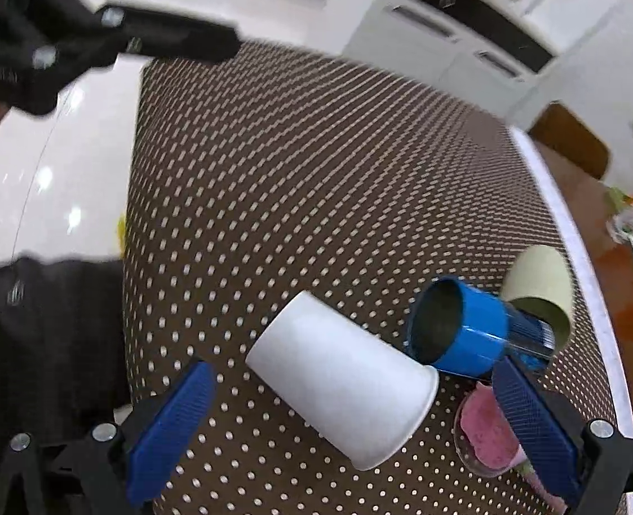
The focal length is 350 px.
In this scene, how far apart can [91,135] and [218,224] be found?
114.1 centimetres

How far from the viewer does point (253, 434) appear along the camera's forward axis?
18.3 centimetres

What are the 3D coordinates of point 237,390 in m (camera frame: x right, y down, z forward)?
(-0.049, 0.078, 0.193)

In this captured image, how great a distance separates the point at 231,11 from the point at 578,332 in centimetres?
222.5

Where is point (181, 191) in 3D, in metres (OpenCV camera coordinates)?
(-0.098, -0.047, 0.234)

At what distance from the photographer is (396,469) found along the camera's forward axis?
20.1 centimetres

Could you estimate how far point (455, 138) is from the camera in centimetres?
42.4

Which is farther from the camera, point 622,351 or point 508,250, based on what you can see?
point 622,351

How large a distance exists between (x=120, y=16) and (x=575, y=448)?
17.1 cm

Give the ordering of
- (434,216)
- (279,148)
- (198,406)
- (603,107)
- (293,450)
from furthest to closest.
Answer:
(603,107)
(434,216)
(279,148)
(293,450)
(198,406)

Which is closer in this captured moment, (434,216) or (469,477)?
(469,477)

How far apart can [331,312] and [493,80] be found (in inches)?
60.37

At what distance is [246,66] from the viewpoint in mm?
327

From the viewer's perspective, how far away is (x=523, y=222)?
1.334ft

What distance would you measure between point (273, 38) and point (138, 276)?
1.907m

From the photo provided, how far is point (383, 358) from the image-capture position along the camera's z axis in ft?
0.553

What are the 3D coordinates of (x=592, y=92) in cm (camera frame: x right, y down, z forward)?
(112.1, -70.3, 97.8)

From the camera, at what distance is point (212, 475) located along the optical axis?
16.2 cm

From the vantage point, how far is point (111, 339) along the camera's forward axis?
0.311 meters

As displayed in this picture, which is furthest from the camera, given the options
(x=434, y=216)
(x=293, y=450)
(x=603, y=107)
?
(x=603, y=107)

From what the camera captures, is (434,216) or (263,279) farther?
(434,216)

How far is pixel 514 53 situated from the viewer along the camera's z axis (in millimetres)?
1098

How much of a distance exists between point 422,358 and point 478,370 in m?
0.041
